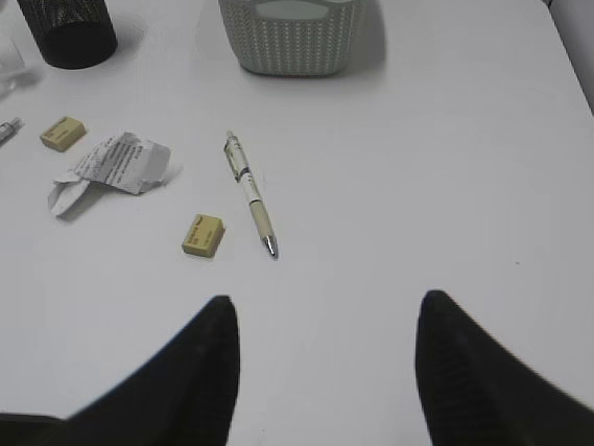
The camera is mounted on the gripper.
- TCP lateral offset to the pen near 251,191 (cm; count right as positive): -6
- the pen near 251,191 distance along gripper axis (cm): 31
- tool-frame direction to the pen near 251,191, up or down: down
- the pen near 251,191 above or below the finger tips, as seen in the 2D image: above
